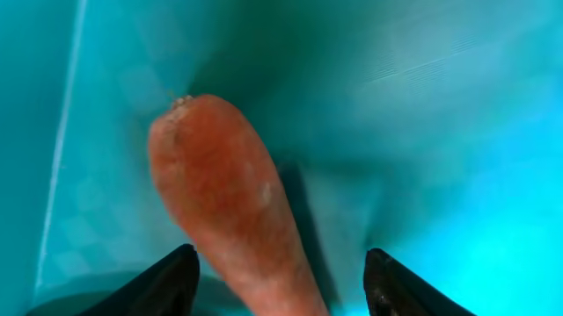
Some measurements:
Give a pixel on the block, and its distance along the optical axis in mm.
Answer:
Not found.
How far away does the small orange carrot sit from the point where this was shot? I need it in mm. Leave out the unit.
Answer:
65
